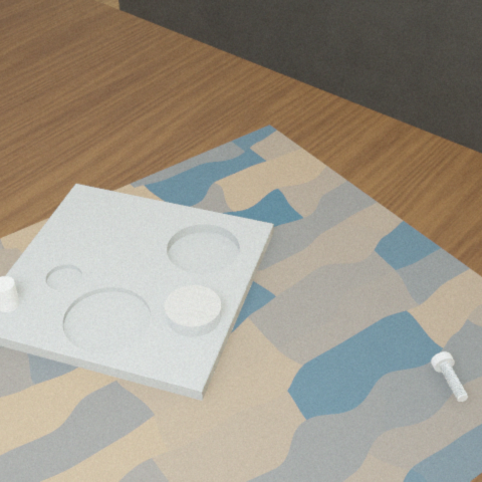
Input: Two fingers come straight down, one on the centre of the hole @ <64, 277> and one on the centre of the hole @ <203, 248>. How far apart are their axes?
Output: 9 centimetres.
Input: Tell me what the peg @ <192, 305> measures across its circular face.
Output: 3 centimetres.
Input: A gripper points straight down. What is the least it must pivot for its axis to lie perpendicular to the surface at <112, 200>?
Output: 0 degrees.
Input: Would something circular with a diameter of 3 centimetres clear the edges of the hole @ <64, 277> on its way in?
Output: Nope.
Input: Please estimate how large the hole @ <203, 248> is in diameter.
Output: 5 centimetres.
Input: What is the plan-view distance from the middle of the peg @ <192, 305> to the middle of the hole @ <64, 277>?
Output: 9 centimetres.
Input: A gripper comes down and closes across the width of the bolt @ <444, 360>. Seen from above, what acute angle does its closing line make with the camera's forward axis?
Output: 77 degrees.
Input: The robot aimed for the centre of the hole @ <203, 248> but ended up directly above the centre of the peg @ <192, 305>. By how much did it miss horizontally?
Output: 6 centimetres.
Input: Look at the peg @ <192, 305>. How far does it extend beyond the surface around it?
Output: 1 centimetre.
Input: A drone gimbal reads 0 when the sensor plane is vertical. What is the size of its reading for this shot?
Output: 42 degrees.
